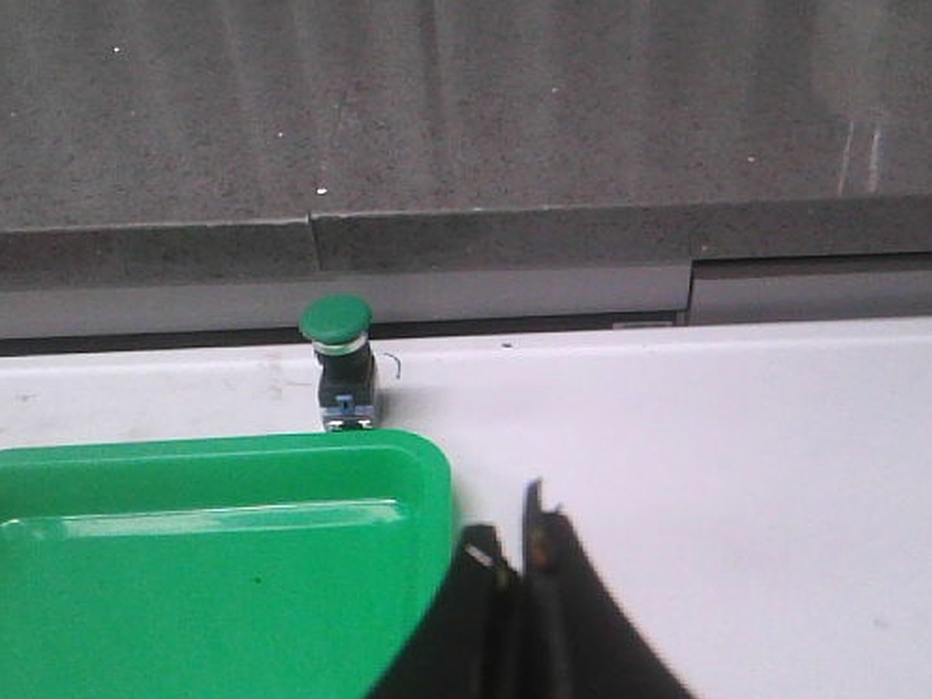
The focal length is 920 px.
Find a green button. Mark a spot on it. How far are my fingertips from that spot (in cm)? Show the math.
Where the fingertips would meet: pixel (525, 593), depth ≈ 11.7 cm
Green button: pixel (342, 356), depth ≈ 49.0 cm
Forward = object depth − fingertip depth = 49.0 − 11.7 = 37.3 cm
Right of the fingertips ≈ -8.7 cm
Down from the fingertips ≈ -2.3 cm
Distance = √(forward² + right² + down²) = √(37.3² + (-8.7)² + (-2.3)²) = 38.4 cm
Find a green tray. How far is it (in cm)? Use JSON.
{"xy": [170, 645], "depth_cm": 41.7}
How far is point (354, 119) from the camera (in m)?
0.63
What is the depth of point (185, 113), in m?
0.65
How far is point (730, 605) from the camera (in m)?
0.43
